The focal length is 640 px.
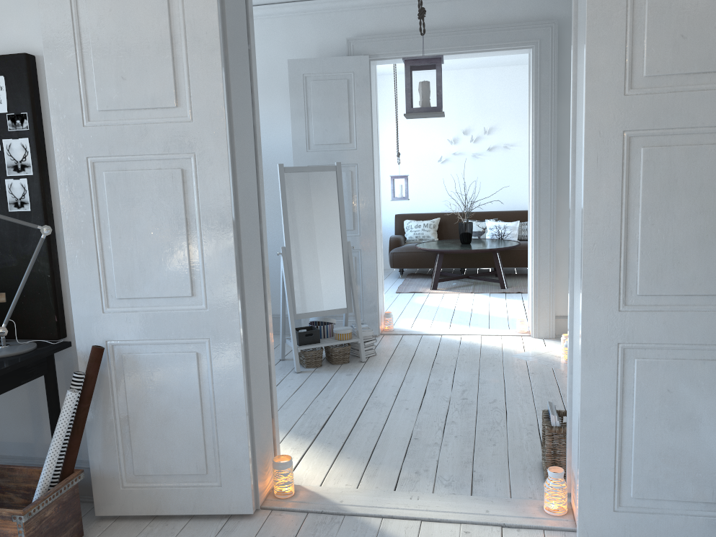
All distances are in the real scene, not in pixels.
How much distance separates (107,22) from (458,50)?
3336mm

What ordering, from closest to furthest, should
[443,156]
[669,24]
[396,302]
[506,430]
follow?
[669,24] < [506,430] < [396,302] < [443,156]

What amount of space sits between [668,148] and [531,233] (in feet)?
10.4

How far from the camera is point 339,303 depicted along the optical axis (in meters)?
4.84

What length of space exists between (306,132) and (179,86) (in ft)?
9.77

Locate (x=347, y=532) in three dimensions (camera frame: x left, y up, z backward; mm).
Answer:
(42, -1034, -2486)

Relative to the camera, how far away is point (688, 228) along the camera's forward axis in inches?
83.1

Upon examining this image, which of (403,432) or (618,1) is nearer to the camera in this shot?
(618,1)

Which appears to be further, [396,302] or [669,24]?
[396,302]

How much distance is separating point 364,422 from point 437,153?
20.4ft

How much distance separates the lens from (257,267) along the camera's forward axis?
2.70m

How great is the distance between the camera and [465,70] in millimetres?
8958

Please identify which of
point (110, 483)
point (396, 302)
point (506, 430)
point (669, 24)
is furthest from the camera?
point (396, 302)

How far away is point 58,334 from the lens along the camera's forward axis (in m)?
2.70

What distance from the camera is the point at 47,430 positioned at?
2.84 meters

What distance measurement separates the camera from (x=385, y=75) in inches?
362

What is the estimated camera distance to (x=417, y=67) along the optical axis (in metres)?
3.61

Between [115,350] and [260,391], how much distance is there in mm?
614

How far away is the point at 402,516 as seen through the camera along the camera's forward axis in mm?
2573

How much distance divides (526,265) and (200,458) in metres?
6.34

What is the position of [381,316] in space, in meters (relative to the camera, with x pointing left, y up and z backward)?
(-0.21, -0.43, -5.71)

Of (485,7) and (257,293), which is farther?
(485,7)

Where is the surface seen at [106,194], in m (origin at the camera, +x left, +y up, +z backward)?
(0.96, 0.28, -2.45)
